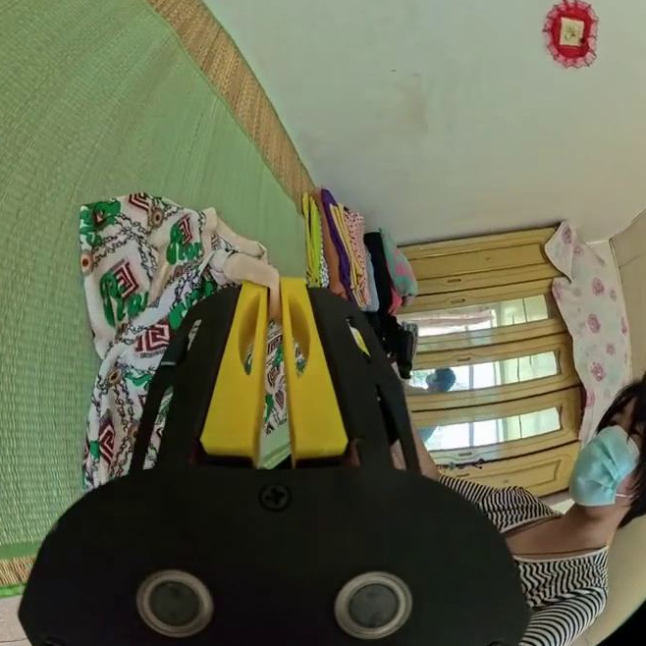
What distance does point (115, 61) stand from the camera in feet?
0.729

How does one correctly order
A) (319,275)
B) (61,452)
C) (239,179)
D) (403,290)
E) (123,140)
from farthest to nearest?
(403,290) → (319,275) → (239,179) → (123,140) → (61,452)

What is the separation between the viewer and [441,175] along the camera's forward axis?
1.325m

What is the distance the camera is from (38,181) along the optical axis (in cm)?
16.8

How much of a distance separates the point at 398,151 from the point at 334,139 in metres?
0.321

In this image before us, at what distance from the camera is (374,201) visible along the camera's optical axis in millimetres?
1576

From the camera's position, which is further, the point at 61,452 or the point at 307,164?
the point at 307,164

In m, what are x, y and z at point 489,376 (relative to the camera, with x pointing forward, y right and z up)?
(1.889, 1.246, -0.417)

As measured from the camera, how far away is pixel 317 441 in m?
0.069

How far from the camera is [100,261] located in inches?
10.23

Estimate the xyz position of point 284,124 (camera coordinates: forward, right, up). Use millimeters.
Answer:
(971, -137, 834)

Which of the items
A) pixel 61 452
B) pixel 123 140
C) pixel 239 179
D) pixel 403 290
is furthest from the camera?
pixel 403 290

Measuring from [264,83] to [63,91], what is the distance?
84.8 cm

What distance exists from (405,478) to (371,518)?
0.012 metres

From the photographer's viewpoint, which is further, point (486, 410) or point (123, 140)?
point (486, 410)

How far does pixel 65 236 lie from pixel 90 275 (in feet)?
0.189

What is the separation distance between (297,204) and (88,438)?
3.463 feet

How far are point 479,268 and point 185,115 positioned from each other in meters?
2.148

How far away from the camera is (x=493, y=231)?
1962mm

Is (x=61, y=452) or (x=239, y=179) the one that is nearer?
(x=61, y=452)

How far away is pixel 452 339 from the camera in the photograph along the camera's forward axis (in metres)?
2.000

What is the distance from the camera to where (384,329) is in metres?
1.660

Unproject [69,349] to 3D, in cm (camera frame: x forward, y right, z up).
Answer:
(22.2, -27.5, -3.9)
